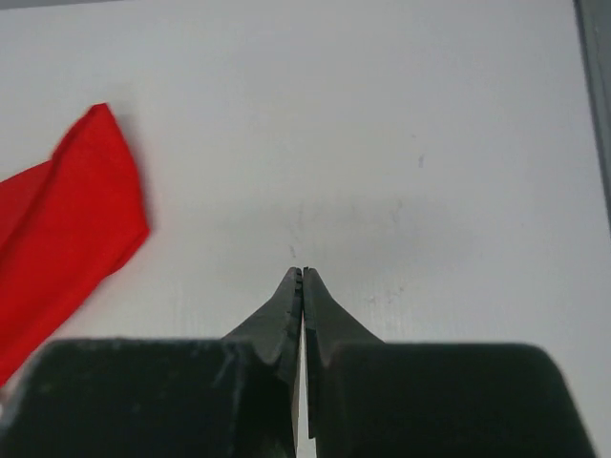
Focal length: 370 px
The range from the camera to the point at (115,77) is 39.0 centimeters.
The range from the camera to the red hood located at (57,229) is 33.3 centimeters.
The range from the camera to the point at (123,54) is 39.3 centimeters.
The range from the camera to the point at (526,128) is 35.4 centimeters.
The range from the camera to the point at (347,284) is 34.2 centimeters.
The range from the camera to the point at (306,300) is 10.6 centimeters.
